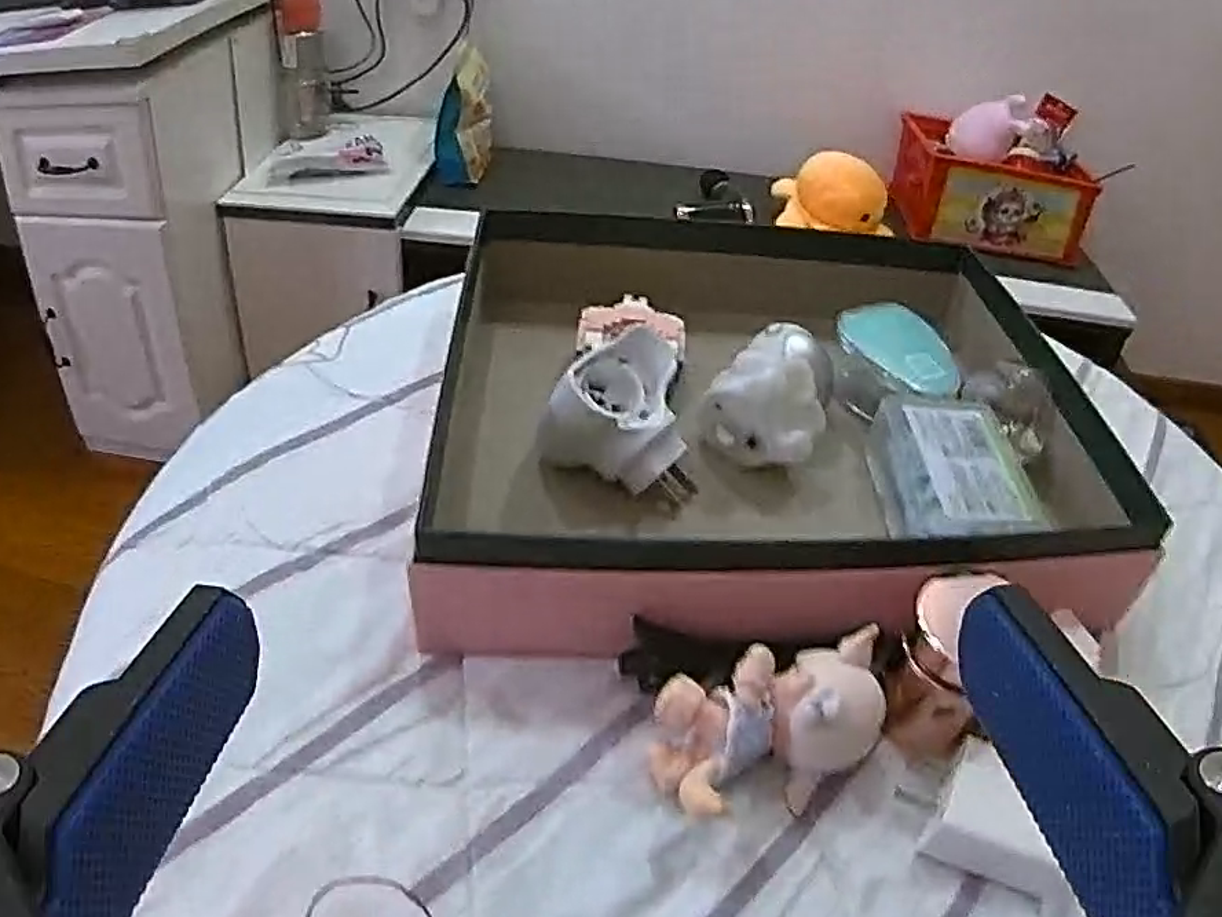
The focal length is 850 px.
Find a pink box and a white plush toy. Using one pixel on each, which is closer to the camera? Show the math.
Pink box: at (533, 562), depth ≈ 25.4 cm
White plush toy: at (769, 394), depth ≈ 34.0 cm
Comparison: 25.4 < 34.0
Closer: pink box
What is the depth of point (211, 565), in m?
0.292
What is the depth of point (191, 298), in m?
1.170
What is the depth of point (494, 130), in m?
1.502
